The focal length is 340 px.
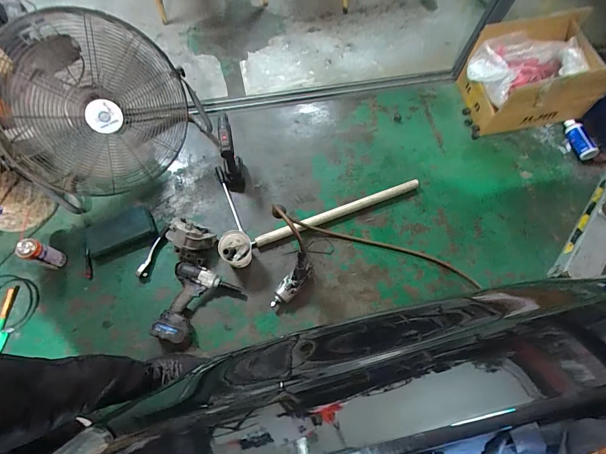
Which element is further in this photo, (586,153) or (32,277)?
(586,153)

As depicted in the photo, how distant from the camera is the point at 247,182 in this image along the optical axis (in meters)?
1.348

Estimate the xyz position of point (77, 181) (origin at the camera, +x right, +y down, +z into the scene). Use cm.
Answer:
(-79.0, -15.9, 117.9)

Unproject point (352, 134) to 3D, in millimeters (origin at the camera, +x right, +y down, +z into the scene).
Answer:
(217, -410, 1485)

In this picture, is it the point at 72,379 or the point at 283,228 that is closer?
the point at 72,379

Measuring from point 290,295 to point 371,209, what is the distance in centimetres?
48.1

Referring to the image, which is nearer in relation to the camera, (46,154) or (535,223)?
(46,154)

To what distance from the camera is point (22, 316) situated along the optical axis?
1.112 meters

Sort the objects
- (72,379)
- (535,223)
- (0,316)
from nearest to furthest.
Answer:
(72,379) → (0,316) → (535,223)

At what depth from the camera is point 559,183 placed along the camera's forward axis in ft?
4.482

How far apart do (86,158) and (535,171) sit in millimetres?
1708

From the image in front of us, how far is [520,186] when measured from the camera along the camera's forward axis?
1362 millimetres

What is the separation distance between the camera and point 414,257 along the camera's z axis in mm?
1281

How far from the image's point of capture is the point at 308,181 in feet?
4.468

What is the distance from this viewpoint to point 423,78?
1585 mm

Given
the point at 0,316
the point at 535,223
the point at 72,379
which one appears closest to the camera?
the point at 72,379

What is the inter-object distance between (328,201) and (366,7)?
1.092 m

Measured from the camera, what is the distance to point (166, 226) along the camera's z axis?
1.191 metres

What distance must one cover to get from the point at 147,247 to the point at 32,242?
32.1 centimetres

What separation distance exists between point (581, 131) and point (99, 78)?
1794 millimetres

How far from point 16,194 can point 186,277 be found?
568 mm

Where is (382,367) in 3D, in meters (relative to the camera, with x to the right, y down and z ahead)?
(0.095, 0.168, 0.399)

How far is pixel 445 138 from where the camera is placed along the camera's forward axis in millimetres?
1493
